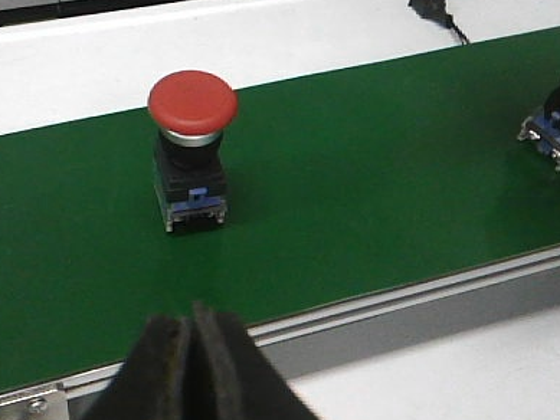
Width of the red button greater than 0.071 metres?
no

